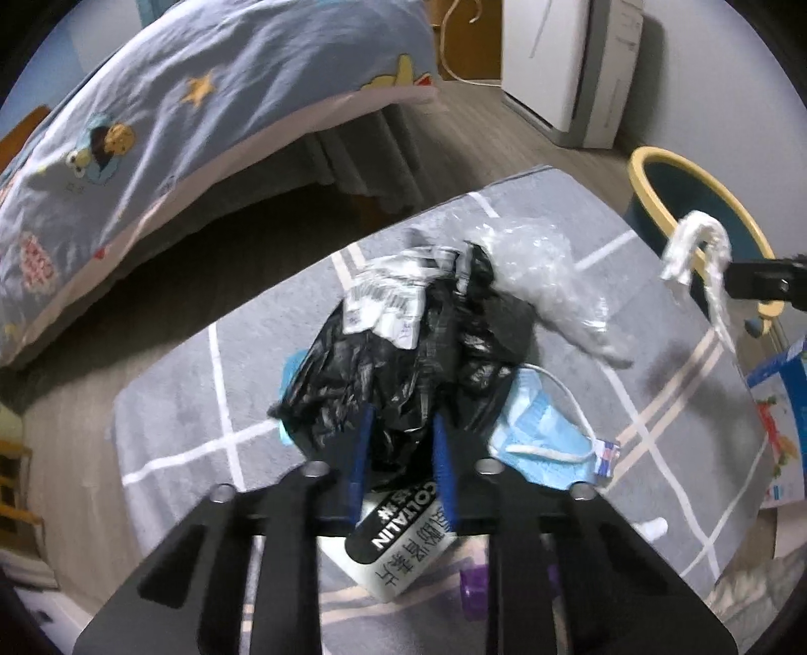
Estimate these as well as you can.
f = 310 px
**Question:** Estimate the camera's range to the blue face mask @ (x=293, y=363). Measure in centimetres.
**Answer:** 19.5

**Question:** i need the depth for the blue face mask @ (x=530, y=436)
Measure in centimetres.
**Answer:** 12.7

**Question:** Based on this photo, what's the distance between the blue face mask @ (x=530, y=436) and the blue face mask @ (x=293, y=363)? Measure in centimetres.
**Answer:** 14.9

